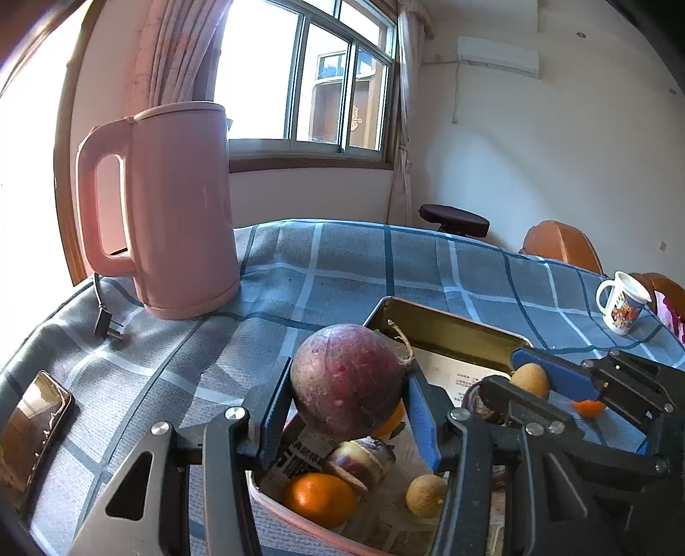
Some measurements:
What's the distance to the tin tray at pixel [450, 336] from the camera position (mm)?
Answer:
The depth is 236 millimeters.
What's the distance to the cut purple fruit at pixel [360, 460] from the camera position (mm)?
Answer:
The depth is 117 millimeters.
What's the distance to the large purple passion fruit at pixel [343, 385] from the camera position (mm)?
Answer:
The depth is 90 millimeters.
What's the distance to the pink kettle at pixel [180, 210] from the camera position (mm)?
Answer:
The depth is 214 millimeters.
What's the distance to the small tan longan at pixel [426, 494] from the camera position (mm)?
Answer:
The depth is 106 millimeters.
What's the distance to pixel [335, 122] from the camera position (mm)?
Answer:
The depth is 1543 millimeters.
